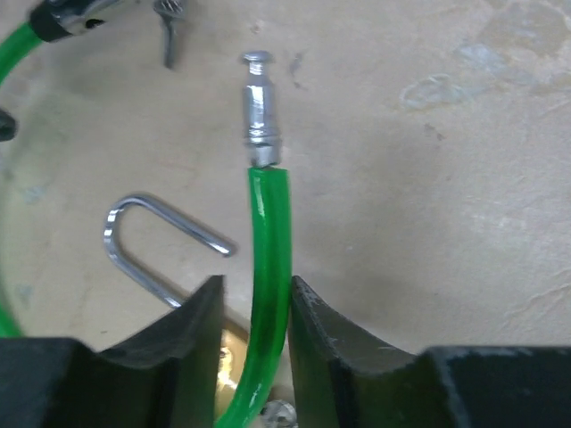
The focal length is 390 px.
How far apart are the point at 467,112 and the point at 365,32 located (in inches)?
2.25

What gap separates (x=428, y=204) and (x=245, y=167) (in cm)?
8.8

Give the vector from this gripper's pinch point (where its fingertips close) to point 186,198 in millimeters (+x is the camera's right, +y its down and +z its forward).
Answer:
(-43, -37, 61)

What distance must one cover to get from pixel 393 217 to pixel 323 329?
98 millimetres

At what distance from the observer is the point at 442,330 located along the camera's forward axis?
173 mm

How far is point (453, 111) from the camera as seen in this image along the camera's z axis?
16.8 cm

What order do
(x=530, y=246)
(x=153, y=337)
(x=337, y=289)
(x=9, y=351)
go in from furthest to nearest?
(x=337, y=289)
(x=530, y=246)
(x=153, y=337)
(x=9, y=351)

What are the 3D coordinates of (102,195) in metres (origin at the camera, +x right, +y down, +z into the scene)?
(-0.111, -0.011, 0.227)

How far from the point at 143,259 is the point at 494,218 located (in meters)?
0.179

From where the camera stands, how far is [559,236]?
158 millimetres

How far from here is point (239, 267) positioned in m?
0.201

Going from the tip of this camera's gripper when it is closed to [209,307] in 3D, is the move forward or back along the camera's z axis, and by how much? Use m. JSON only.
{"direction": "back", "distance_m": 0.045}

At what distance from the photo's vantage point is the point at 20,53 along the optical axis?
0.695 ft

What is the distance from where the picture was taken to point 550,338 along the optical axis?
0.527 ft

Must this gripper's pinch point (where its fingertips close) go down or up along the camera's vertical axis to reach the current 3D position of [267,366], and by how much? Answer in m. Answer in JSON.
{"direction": "down", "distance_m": 0.027}

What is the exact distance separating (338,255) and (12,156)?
0.747 feet

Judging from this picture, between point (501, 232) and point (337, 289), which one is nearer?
point (501, 232)

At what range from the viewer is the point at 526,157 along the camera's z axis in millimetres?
161

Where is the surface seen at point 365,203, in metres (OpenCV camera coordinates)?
(0.036, -0.005, 0.180)

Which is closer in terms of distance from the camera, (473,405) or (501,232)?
(473,405)

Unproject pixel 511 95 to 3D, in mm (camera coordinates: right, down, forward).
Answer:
(90, -47, 161)

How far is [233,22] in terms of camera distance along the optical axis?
0.196m

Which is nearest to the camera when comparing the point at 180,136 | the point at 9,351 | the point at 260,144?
the point at 9,351

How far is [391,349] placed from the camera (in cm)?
8.1

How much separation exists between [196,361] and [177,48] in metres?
0.181

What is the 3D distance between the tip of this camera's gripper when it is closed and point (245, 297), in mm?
56

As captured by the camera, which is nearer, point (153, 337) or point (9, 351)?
point (9, 351)
